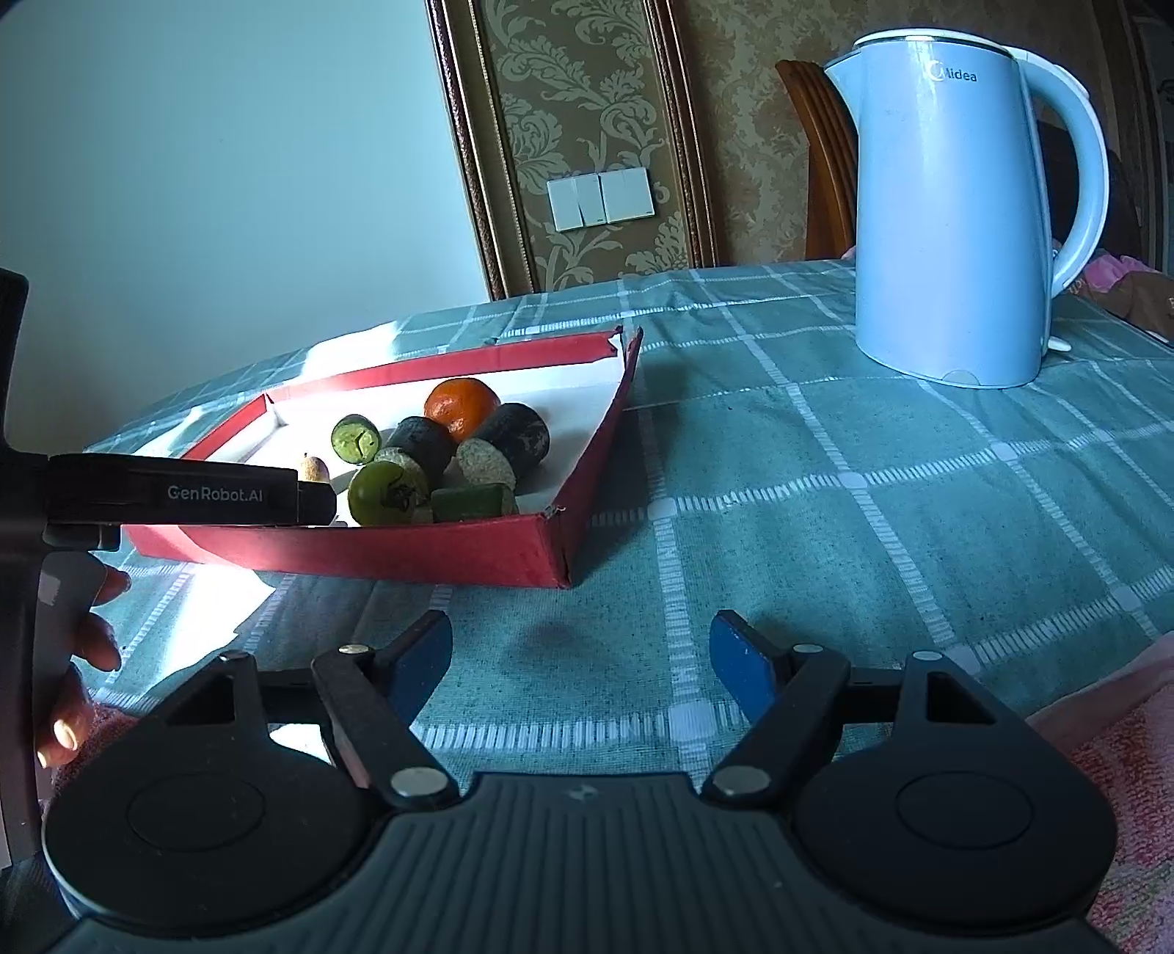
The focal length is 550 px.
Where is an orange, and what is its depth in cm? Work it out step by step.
Location: (458, 402)
Endpoints: (441, 423), (481, 381)
Apparent span = √((481 - 441)² + (423 - 381)²) = 58 px
Physical span ≈ 3.1 cm
Distance from the camera = focal length · physical span / apparent span = 550 · 3.1 / 58 = 29.4 cm
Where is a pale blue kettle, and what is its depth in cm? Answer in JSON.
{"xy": [960, 276], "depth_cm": 25.4}
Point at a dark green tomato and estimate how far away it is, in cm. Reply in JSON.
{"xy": [381, 494], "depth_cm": 23.7}
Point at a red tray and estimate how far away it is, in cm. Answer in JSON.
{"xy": [527, 548], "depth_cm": 19.1}
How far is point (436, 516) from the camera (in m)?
0.202
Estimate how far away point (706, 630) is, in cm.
17.3
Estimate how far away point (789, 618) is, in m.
0.169
